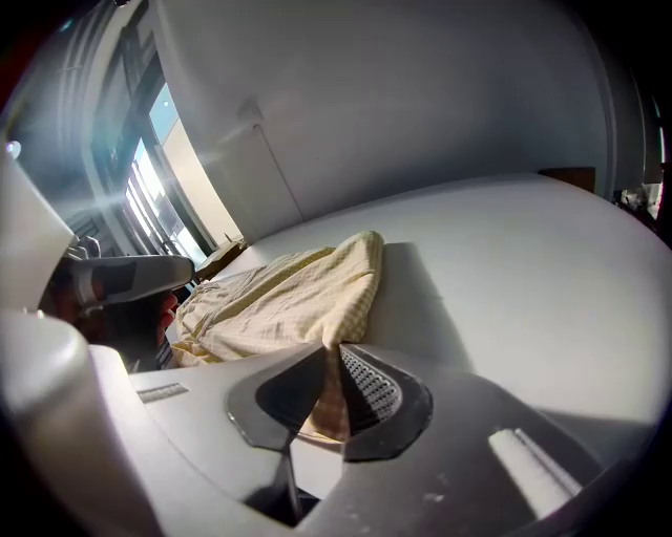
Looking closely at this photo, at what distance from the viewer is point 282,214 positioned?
69.4 centimetres

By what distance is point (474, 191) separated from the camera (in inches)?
11.10

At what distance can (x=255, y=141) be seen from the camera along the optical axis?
512 millimetres

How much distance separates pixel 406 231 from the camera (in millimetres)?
262

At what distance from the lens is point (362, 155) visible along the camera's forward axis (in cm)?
48.7

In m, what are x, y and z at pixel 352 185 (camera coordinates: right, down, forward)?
(0.063, -0.301, 0.556)

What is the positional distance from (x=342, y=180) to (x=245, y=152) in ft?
1.480

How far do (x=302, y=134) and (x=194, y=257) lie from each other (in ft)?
6.082

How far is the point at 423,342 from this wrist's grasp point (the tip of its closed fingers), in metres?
0.080

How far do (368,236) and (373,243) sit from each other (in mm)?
15

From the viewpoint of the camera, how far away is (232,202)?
0.689m

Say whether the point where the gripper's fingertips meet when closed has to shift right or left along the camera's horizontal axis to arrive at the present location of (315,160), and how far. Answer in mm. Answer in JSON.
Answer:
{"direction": "left", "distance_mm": 68}

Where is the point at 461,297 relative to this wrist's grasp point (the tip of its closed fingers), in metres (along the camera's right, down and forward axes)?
(0.127, -0.022, 0.019)

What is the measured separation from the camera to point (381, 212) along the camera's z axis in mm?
387

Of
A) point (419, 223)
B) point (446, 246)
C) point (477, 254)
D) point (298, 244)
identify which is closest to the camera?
point (477, 254)

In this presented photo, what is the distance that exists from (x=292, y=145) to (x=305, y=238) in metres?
0.389

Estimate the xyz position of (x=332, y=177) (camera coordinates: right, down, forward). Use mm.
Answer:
(-12, -332, 556)

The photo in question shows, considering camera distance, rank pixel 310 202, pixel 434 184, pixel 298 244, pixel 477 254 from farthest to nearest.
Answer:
pixel 310 202 > pixel 434 184 > pixel 298 244 > pixel 477 254

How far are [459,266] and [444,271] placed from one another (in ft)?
0.061

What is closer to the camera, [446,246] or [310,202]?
[446,246]

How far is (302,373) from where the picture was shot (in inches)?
3.19

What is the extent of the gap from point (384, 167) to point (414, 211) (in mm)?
289

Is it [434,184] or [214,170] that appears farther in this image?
[214,170]

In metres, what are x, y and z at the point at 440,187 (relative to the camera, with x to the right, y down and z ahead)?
(0.306, -0.227, 0.385)

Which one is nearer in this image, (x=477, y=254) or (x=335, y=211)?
(x=477, y=254)

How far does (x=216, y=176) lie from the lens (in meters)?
0.613
